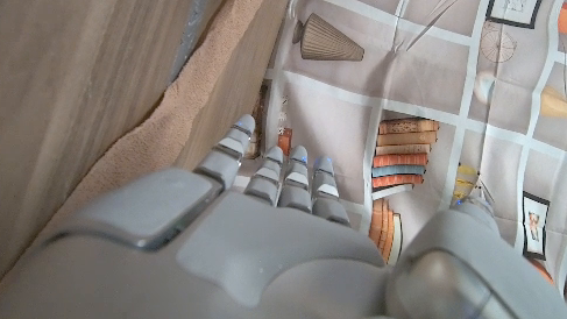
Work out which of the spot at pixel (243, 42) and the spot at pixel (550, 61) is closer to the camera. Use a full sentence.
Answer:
When the spot at pixel (243, 42) and the spot at pixel (550, 61) are compared by distance to the camera, the closer is the spot at pixel (243, 42).
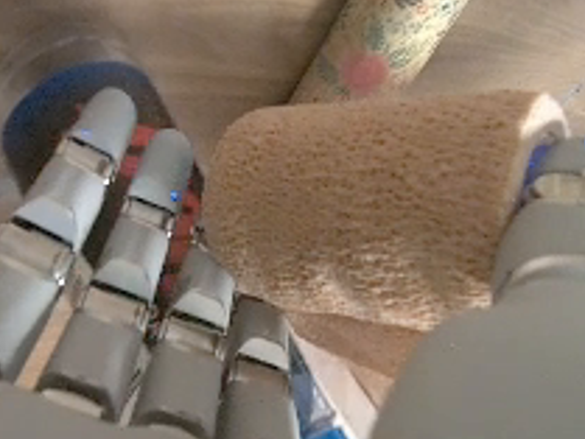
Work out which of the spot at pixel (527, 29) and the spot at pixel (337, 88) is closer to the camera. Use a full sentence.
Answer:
When the spot at pixel (527, 29) and the spot at pixel (337, 88) are compared by distance to the camera, the closer is the spot at pixel (337, 88).
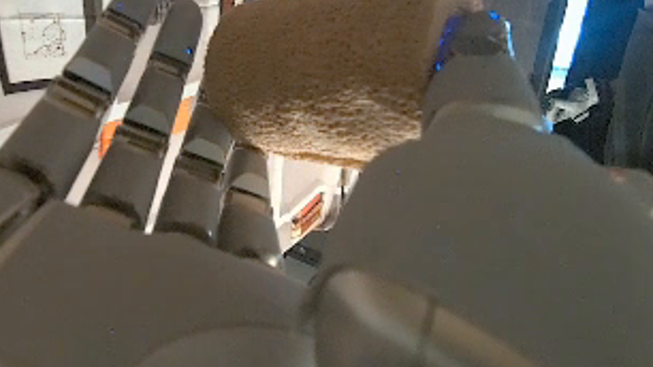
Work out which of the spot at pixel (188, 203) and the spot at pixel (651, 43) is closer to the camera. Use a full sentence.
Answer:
When the spot at pixel (188, 203) and the spot at pixel (651, 43) are compared by distance to the camera, the closer is the spot at pixel (188, 203).
